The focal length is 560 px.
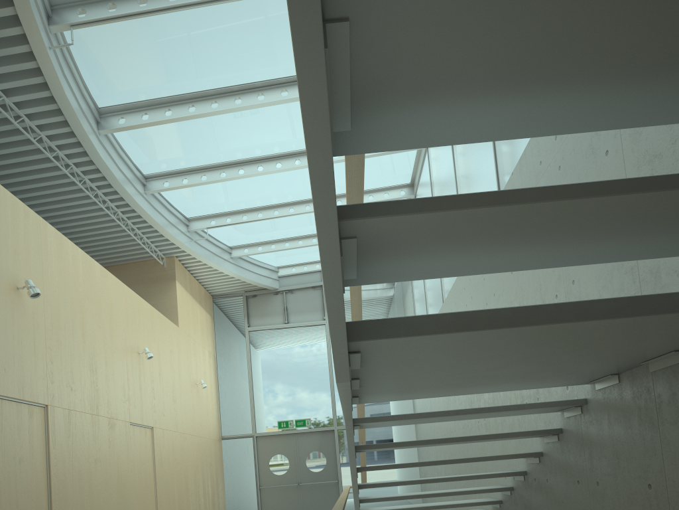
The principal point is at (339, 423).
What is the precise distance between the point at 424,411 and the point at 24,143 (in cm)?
805

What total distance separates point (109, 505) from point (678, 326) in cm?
680

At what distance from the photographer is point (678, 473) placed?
2669 millimetres

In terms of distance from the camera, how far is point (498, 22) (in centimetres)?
97

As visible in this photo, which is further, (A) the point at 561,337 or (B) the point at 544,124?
(A) the point at 561,337

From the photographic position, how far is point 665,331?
81.6 inches

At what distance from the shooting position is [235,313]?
45.8ft

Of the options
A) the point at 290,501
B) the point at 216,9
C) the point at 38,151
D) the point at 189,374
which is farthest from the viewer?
the point at 290,501

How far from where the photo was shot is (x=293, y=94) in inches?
282

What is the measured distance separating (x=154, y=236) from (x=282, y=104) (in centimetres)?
367

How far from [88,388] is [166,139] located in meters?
3.81

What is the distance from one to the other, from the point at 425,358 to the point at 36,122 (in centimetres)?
653

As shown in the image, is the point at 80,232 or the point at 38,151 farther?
the point at 80,232

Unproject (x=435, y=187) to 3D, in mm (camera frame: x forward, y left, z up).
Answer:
(8472, -1441, 3548)

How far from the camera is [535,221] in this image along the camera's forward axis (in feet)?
4.67

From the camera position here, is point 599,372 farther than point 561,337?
Yes

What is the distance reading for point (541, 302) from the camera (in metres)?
4.30

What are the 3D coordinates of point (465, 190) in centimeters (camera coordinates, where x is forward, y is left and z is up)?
(656, -147, 271)

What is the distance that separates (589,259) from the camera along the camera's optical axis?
174 cm

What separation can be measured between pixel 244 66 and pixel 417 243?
21.8 feet

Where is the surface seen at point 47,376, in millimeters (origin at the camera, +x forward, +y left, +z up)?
(5986, 3104, 506)

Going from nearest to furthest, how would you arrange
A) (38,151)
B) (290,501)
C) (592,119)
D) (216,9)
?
(592,119), (216,9), (38,151), (290,501)

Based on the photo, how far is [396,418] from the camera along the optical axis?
3.65 meters
